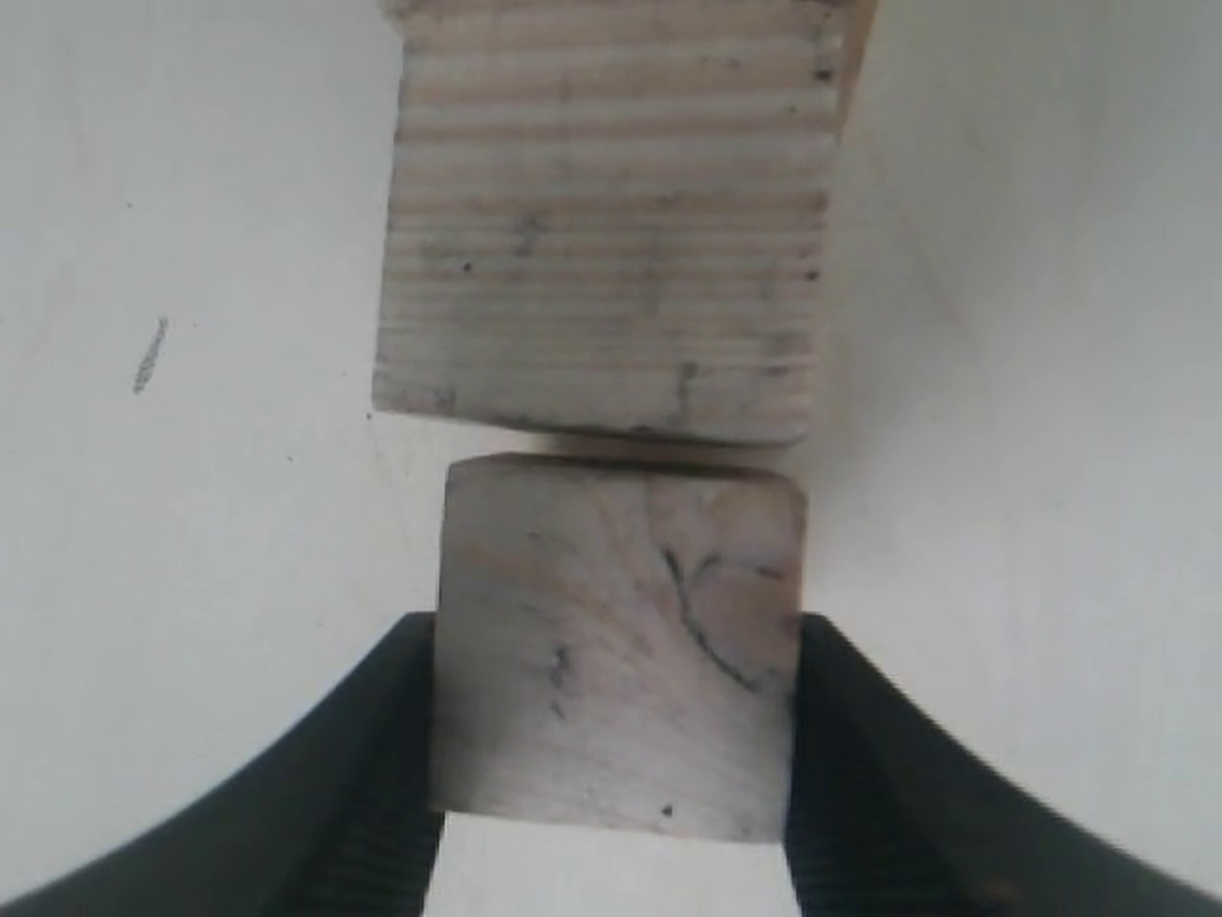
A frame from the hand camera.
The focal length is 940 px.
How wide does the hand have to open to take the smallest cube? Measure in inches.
1.5 inches.
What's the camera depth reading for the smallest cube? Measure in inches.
3.8 inches.
